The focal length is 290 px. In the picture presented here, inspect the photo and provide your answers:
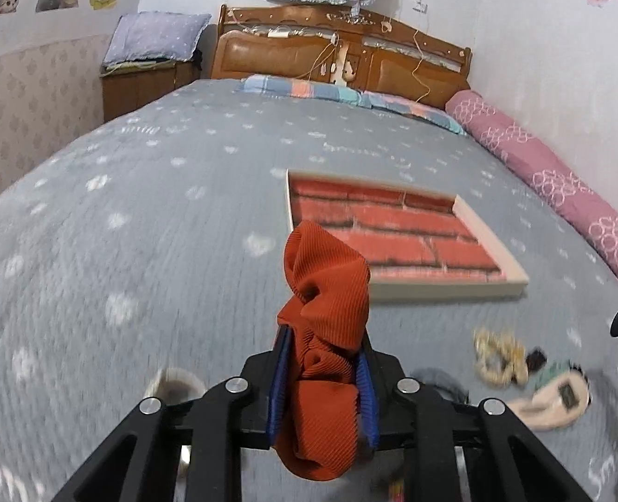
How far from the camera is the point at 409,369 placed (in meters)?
0.235

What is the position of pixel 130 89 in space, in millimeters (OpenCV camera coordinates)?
(-1147, -1039, 1353)

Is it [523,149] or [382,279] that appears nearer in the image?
[382,279]

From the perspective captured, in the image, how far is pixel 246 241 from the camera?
34.2 cm

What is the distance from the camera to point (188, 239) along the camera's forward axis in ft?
1.065

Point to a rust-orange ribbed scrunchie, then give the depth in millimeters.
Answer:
[326, 319], 92 millimeters

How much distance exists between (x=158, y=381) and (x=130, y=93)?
1.943 meters

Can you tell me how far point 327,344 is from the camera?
92mm

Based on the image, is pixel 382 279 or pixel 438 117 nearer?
pixel 382 279

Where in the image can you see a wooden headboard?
(340, 54)

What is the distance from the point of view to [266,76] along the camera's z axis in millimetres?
1415

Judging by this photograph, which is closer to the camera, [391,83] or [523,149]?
[523,149]

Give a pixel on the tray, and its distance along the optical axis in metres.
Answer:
(475, 226), 0.448 metres

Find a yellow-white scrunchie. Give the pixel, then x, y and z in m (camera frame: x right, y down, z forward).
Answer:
[498, 356], at (0.193, 0.106, 0.231)

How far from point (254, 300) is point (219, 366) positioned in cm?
7.9

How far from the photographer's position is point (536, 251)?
456 millimetres

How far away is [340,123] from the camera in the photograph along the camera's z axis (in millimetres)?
948

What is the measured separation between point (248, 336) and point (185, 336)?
0.185ft

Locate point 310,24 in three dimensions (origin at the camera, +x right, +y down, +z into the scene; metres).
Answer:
(-0.009, -1.521, 1.480)

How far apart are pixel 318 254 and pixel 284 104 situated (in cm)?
117.6

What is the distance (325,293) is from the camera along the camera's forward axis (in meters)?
0.100

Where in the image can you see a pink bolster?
(568, 189)
